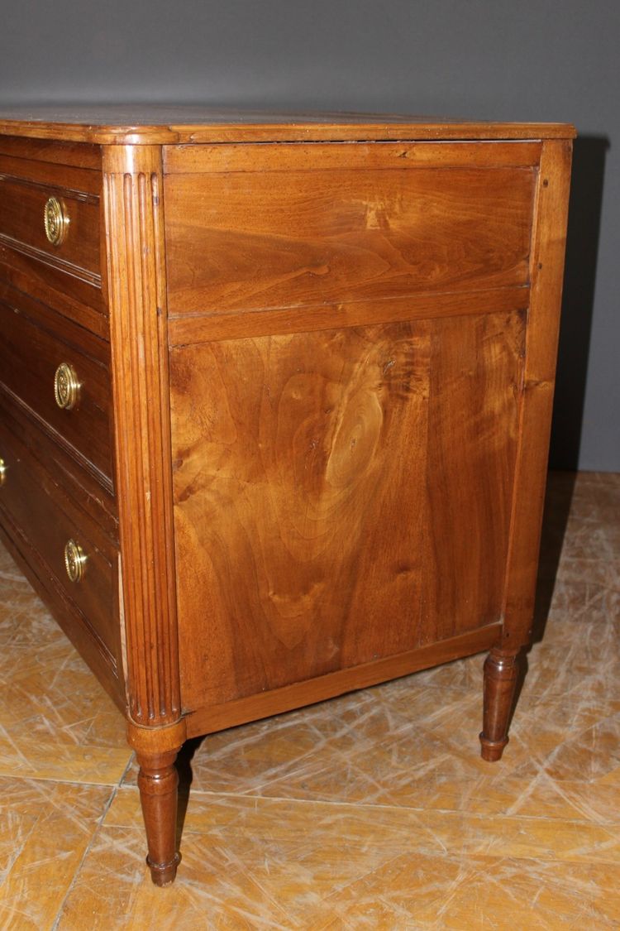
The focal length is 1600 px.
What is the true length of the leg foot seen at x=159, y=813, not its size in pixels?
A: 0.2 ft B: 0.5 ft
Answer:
B
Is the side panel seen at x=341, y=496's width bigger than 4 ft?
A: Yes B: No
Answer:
B
